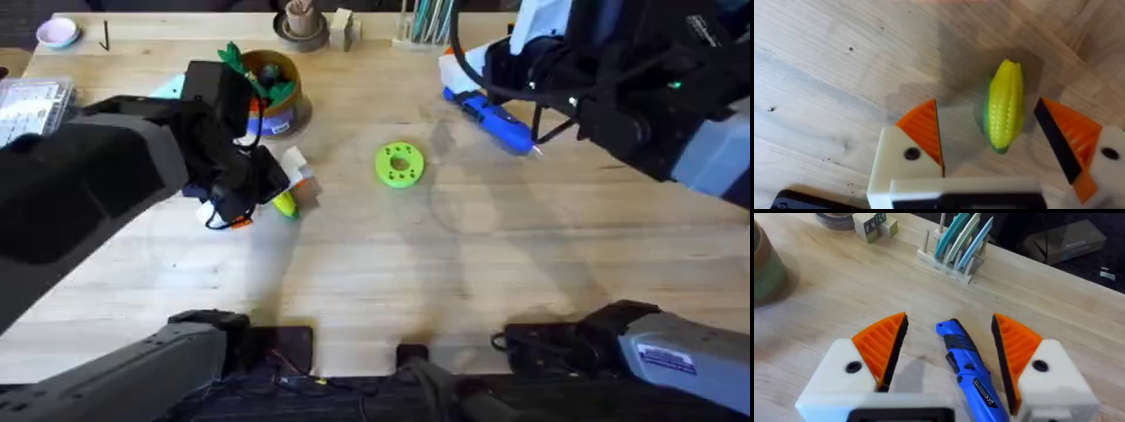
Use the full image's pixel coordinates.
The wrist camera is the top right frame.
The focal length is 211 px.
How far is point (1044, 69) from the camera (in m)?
0.208
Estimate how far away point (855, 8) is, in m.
0.166
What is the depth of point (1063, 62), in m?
0.208
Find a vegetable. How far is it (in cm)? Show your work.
Pixel: (1005, 105)
Edges: (983, 105), (1024, 108)
Size in pixels = sqrt((1024 - 983)**2 + (108 - 105)**2) = 41 px
True size ~ 3.7 cm
Distance from the camera = focal length * true size / size in pixels = 211 * 3.7 / 41 = 19.0 cm
